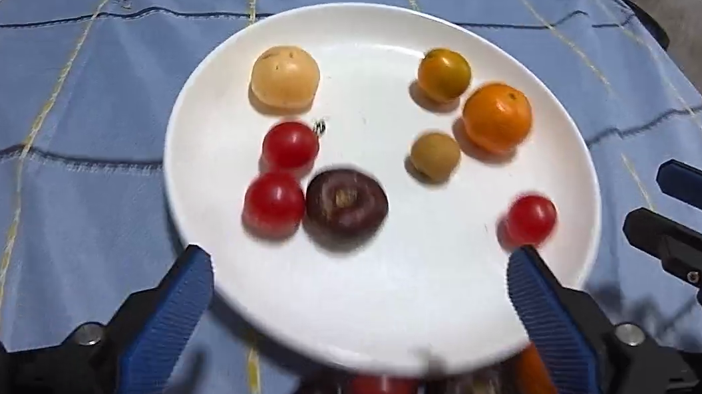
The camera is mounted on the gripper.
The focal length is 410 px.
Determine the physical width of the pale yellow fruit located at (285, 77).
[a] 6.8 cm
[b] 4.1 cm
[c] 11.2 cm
[b]
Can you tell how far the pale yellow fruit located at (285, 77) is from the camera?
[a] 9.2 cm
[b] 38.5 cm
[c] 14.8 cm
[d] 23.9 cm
[d]
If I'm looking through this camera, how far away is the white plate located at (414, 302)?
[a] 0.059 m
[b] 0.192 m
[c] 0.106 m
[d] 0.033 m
[b]
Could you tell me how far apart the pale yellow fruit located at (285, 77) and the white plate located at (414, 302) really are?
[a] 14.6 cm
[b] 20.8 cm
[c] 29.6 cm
[a]
